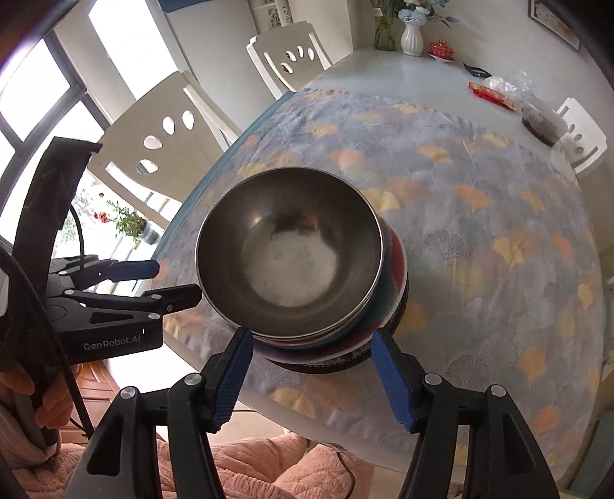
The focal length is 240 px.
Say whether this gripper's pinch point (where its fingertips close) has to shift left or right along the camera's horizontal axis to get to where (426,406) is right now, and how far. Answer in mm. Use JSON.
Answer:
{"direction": "right", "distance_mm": 39}

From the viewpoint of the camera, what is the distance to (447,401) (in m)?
0.060

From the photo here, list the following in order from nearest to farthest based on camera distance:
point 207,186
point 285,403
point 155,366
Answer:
point 285,403 → point 207,186 → point 155,366

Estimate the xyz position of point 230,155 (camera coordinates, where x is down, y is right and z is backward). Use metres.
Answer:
(-0.205, -0.141, -0.378)

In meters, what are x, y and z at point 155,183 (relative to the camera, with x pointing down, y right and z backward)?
(-0.213, -0.383, -0.476)

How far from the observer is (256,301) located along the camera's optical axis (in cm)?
17.3

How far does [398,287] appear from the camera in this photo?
0.157 meters

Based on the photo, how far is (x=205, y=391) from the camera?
0.230ft

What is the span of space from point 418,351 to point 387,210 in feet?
0.586

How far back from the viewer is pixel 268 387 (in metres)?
0.237

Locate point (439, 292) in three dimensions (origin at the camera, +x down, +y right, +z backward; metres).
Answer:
(0.026, 0.145, -0.236)

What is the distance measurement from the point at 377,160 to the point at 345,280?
0.808ft

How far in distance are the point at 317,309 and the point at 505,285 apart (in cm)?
24.1

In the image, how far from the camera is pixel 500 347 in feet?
0.633

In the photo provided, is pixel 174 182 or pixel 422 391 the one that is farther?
pixel 174 182

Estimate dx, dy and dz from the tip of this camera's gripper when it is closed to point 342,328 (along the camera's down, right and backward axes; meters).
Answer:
(0.001, 0.021, -0.018)

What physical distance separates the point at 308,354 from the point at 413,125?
418 millimetres

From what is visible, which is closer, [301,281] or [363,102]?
[301,281]

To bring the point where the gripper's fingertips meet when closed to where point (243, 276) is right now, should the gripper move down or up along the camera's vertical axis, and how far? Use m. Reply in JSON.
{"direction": "up", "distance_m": 0.031}

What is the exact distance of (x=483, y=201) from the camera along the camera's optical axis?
10.61 inches

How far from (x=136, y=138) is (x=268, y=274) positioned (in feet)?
1.755

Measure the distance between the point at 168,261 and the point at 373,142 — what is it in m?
0.375

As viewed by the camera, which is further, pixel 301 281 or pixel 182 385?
pixel 301 281

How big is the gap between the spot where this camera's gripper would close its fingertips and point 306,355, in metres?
0.037

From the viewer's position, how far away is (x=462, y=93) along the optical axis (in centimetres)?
40.9

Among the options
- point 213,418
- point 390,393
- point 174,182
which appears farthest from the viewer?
point 174,182

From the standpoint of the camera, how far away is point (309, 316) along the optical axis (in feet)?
0.529
